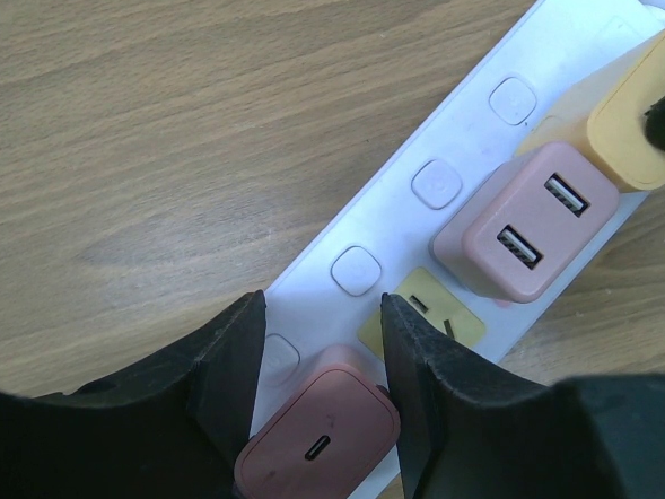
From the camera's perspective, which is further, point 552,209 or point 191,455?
point 552,209

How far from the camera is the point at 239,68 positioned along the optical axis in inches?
7.35

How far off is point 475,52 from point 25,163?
19.5 cm

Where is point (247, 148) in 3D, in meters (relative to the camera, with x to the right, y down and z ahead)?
(-0.035, -0.042, 0.185)

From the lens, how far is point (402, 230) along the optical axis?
153 millimetres

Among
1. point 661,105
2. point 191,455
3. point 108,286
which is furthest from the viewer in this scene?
point 108,286

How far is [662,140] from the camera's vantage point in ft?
0.342

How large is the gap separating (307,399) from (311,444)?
1.1 cm

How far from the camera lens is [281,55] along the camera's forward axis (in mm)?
187

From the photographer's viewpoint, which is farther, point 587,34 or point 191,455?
point 587,34

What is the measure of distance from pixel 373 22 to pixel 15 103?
0.505 ft

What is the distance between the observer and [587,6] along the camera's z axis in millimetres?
158

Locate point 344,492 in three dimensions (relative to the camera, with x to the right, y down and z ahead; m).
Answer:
(0.003, 0.059, 0.106)

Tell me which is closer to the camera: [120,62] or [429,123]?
[429,123]

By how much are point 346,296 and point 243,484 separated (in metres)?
0.067

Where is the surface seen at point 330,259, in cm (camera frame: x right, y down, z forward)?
(-0.1, 0.3, 15.3)

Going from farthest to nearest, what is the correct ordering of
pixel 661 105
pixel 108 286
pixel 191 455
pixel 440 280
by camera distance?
pixel 108 286
pixel 440 280
pixel 661 105
pixel 191 455

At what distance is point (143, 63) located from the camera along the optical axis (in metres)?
0.186

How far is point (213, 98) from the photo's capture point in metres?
0.186

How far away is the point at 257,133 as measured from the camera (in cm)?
18.6

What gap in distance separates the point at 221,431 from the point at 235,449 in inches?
0.59

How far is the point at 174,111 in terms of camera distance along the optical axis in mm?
186

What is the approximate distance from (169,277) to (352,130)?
0.319 feet
